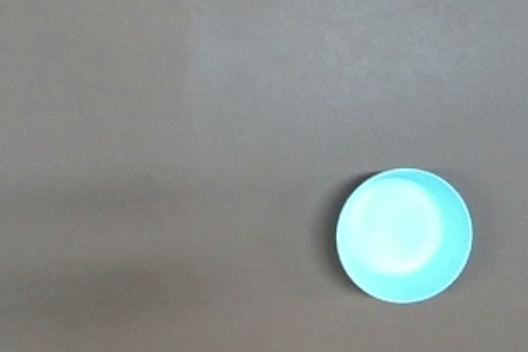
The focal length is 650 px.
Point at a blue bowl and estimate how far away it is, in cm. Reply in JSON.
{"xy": [405, 231], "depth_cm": 59.8}
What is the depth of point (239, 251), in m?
0.61
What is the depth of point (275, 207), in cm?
60.4
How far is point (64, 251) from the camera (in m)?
0.61
